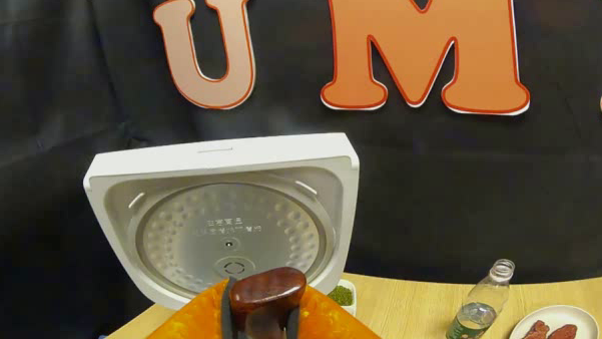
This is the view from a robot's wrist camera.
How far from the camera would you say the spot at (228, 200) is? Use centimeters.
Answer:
26.8
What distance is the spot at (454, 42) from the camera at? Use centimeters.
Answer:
44.0
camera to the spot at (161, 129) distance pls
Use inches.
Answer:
33.3
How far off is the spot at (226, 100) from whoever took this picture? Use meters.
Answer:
0.681
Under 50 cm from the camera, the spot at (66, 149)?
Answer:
No.
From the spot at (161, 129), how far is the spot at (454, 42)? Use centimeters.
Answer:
77.2
